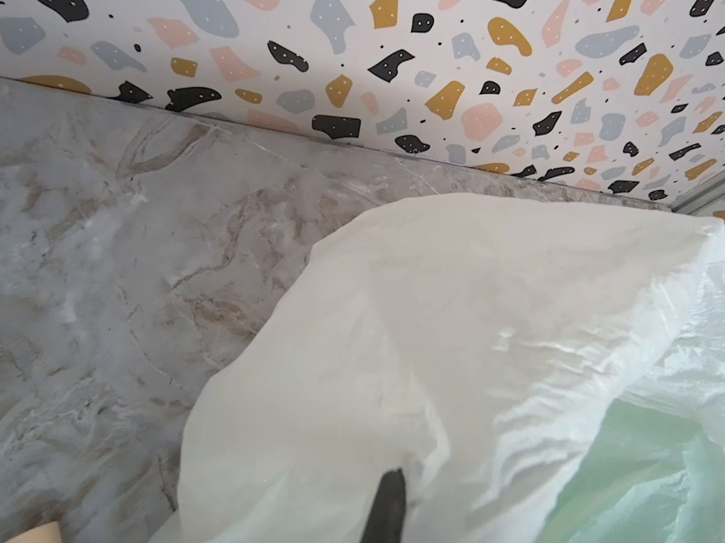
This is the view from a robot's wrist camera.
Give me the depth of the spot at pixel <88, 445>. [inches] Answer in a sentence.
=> Seen from the camera, the spot at pixel <88, 445> lies at a depth of 12 inches.
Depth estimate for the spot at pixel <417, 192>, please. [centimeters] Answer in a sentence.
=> The spot at pixel <417, 192> lies at roughly 49 centimeters from the camera.
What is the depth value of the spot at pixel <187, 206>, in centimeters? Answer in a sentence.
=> From the lens, the spot at pixel <187, 206> is about 39 centimeters away.
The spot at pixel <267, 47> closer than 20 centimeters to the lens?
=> No
